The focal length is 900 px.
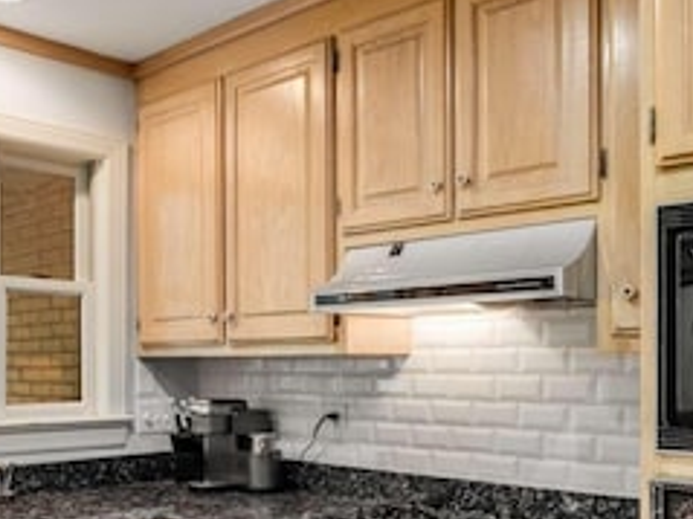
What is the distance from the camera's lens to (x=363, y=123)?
2711mm

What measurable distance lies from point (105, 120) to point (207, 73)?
50 centimetres

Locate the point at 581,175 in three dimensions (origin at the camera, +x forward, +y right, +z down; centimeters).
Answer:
(222, 57, -20)

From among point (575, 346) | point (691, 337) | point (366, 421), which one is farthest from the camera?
point (366, 421)

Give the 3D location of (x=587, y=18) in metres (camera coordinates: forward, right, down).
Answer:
(2.24, 0.58, -0.57)

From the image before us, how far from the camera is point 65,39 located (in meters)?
3.26

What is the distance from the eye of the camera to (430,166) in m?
2.53

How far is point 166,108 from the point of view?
339 centimetres

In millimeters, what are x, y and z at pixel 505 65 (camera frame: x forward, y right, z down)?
(2393, 410, -490)

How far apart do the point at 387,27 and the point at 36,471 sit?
192cm

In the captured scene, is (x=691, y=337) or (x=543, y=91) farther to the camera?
(x=543, y=91)

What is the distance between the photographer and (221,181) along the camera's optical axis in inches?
123

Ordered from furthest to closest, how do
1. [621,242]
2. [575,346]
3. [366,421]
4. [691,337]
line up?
[366,421] → [575,346] → [621,242] → [691,337]

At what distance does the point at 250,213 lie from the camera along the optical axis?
3014 millimetres

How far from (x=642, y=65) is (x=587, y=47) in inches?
17.2

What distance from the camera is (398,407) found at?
3.00 metres

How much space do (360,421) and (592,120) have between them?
137cm

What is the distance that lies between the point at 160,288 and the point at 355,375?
817 millimetres

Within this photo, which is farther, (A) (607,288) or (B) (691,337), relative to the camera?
(A) (607,288)

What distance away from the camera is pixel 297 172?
288 centimetres

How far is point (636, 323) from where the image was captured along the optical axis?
2081 mm

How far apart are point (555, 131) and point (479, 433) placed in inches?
38.7

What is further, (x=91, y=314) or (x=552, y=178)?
(x=91, y=314)
